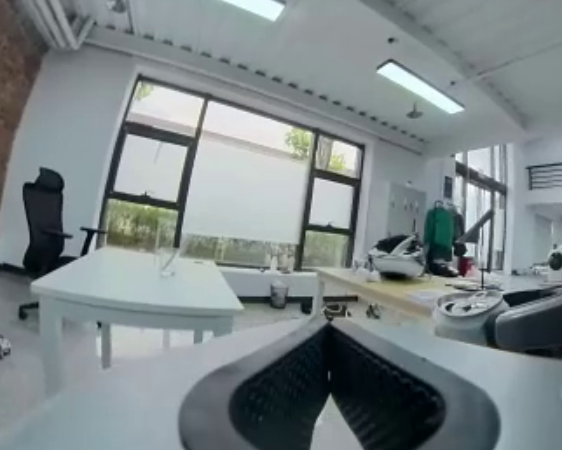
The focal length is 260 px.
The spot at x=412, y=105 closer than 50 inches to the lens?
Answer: no
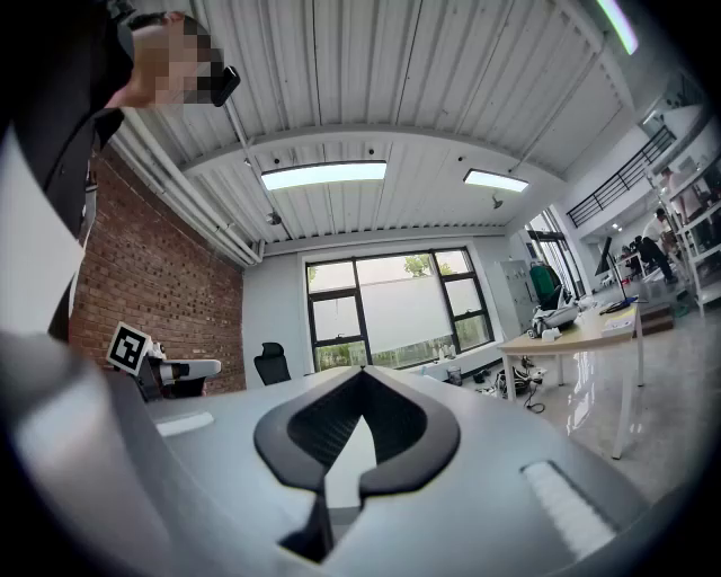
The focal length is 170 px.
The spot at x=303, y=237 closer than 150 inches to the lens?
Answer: yes
